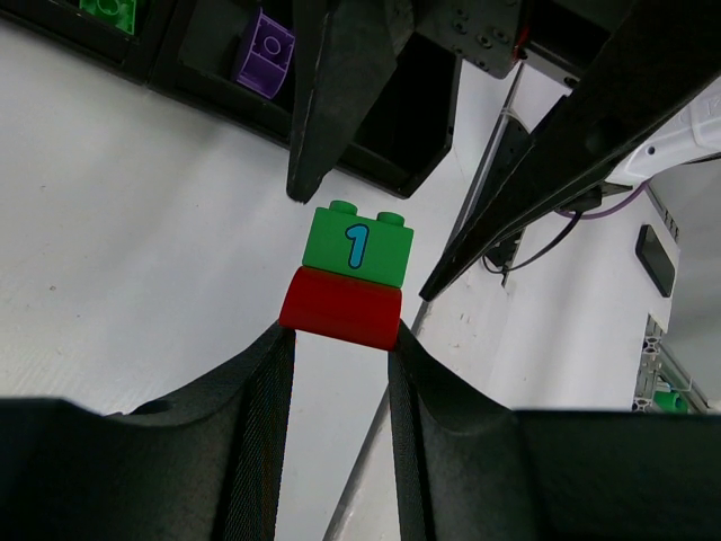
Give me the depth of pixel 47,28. Roughly 0.260 m.
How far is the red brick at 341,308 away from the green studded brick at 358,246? Roughly 0.023 m in a straight line.
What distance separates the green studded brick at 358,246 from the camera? It's 0.135 m away.
